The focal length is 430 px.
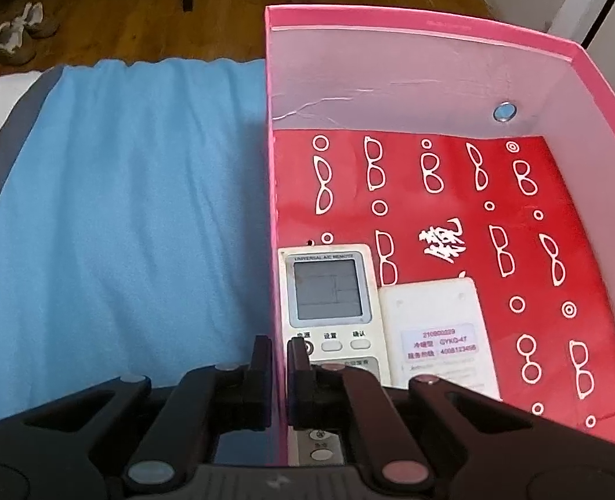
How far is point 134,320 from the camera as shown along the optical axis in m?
0.219

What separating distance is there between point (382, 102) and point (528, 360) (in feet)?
0.574

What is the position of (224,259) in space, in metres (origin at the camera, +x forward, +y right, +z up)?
(0.242, -0.047, -0.005)

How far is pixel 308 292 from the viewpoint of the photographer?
0.711 feet

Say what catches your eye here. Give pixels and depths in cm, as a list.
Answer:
- display remote [328,294]: 21.7 cm
- white remote [436,329]: 21.6 cm

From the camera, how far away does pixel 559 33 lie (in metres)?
1.041

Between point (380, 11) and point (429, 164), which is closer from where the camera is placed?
point (380, 11)

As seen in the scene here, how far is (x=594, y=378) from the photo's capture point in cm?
20.0

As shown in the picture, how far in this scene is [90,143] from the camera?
0.272 meters

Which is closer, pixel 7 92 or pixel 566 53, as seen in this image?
pixel 566 53

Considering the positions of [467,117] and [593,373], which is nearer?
[593,373]

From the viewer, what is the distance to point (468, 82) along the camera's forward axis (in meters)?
0.244

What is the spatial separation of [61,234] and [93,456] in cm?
21.5

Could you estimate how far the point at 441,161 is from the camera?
26.9 cm

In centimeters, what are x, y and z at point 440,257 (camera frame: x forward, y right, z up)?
(23.8, 7.5, -0.4)

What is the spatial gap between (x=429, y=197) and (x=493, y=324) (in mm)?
86

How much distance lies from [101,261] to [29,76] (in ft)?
0.746

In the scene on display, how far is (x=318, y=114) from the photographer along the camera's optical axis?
0.265 m
